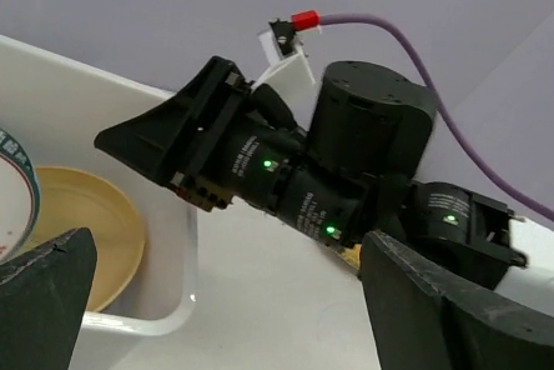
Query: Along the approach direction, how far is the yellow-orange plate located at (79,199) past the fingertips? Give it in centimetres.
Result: approx. 23.3cm
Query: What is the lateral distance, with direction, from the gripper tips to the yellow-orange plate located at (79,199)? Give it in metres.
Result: 0.169m to the left
